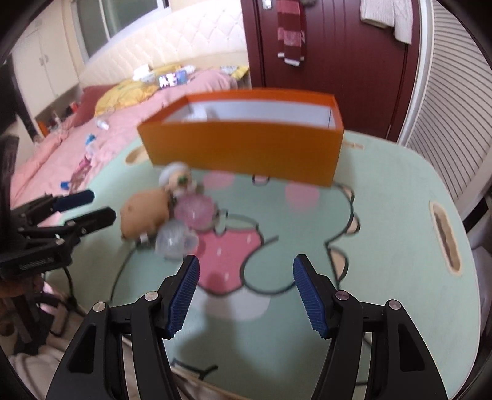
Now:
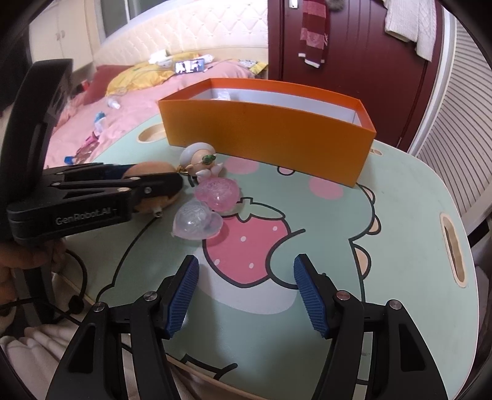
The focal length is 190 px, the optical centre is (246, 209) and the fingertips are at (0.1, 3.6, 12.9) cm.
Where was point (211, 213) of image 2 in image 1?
[189, 230]
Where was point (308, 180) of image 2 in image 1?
[284, 187]
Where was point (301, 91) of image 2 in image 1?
[275, 96]
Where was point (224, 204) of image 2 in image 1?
[199, 221]
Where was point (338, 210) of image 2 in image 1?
[313, 214]
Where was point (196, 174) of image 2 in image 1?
[174, 193]
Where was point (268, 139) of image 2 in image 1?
[240, 152]
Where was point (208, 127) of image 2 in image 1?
[186, 146]
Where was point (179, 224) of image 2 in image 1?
[160, 242]
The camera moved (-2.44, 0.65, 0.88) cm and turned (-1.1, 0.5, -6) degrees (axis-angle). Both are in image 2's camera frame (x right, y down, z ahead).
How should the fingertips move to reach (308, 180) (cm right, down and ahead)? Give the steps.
In image 1: (284, 187)
Lens distortion: too large to triangulate
Depth by eye ≈ 18.5 cm
Right of the camera ≈ 6.4 cm
Down from the camera ≈ -3.0 cm
Offset = (right, down, depth) - fingertips = (6.4, -3.0, 18.5) - (0.1, 3.6, 12.9) = (6.3, -6.6, 5.6) cm
If I closed now, would that point be between the fingertips? no
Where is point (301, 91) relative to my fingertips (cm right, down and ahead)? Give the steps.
In image 1: (275, 96)
Lens distortion: too large to triangulate
Depth by eye ≈ 22.9 cm
Right of the camera ≈ 8.1 cm
Down from the camera ≈ -17.3 cm
Offset = (right, down, depth) - fingertips = (8.1, -17.3, 22.9) - (0.1, 3.6, 12.9) = (8.0, -20.9, 10.0) cm
If I closed now, would that point be between the fingertips? no
